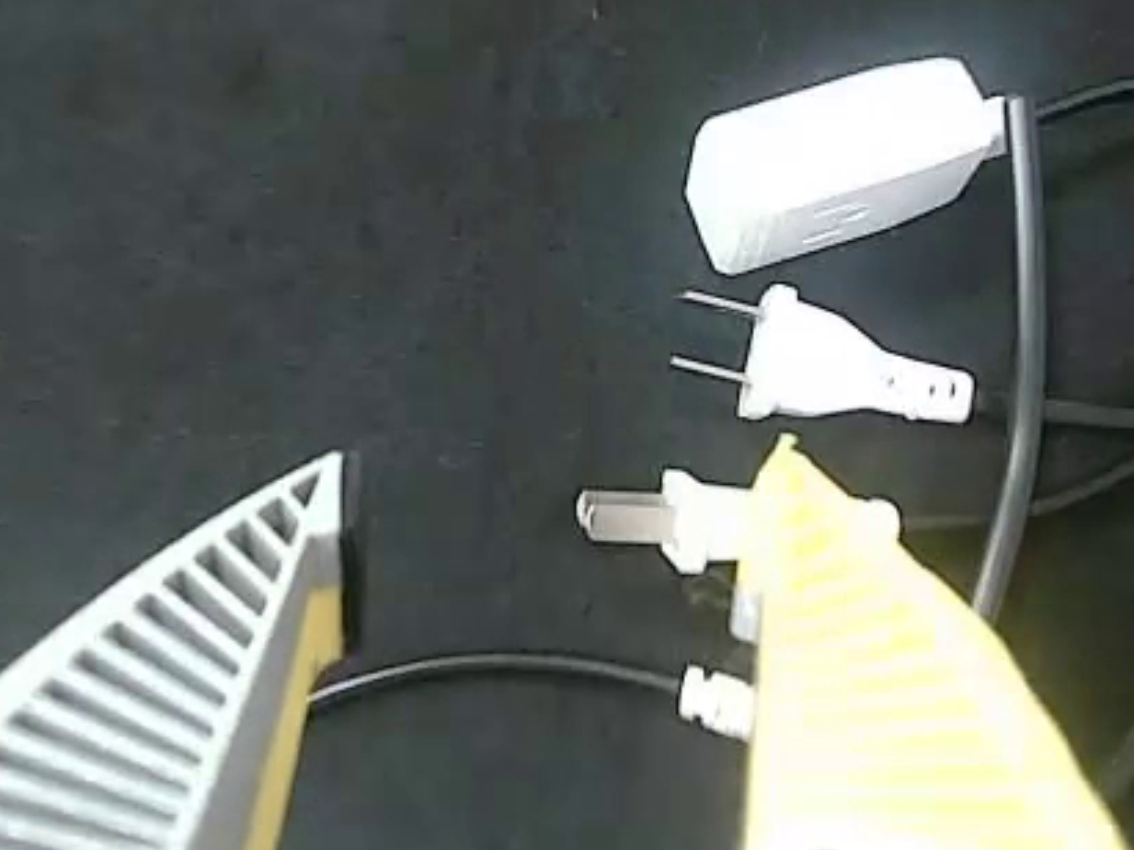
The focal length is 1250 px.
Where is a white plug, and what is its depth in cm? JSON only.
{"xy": [815, 169], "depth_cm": 21.6}
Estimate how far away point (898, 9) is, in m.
0.253
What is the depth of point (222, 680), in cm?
9.6
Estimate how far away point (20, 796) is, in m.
0.084
